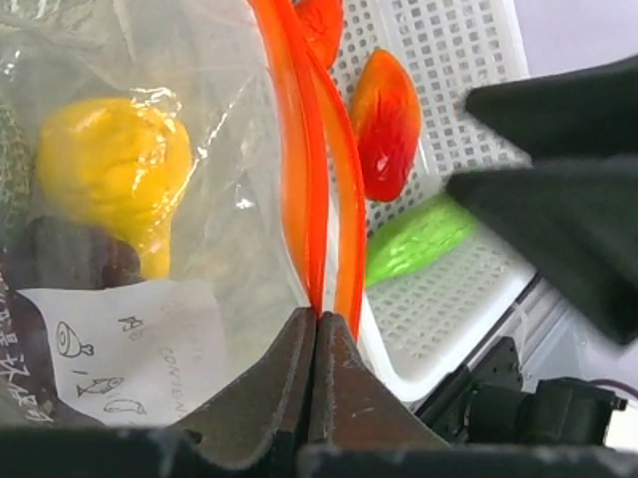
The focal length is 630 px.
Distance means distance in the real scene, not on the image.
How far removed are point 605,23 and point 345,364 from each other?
68.1 centimetres

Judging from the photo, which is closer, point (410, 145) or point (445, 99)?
point (410, 145)

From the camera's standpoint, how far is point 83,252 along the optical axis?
0.652 ft

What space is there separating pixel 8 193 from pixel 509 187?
158 millimetres

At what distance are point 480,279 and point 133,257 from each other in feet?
1.146

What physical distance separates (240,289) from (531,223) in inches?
10.37

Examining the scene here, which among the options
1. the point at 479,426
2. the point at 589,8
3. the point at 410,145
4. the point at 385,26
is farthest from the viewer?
the point at 589,8

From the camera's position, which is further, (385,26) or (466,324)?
(385,26)

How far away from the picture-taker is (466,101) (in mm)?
280

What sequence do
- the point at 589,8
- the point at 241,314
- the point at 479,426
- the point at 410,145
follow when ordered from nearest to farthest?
1. the point at 241,314
2. the point at 410,145
3. the point at 479,426
4. the point at 589,8

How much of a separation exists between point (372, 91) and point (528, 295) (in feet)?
1.231

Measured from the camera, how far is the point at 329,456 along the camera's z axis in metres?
0.033

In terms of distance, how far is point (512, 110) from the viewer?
27.4 cm

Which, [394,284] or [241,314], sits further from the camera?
[394,284]

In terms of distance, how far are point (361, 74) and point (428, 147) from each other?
0.097m

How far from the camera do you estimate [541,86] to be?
0.266m

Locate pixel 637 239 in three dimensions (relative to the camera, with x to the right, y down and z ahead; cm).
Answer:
(9.8, 0.0, 18.8)

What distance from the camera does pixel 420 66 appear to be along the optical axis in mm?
530

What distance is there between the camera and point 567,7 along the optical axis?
0.680m

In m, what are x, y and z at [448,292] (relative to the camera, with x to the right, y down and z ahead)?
(0.102, 0.042, 0.486)

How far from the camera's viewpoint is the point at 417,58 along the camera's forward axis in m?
0.529

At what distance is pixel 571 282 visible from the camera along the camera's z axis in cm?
20.3

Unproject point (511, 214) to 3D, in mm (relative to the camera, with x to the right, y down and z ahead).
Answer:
(62, -8, 198)
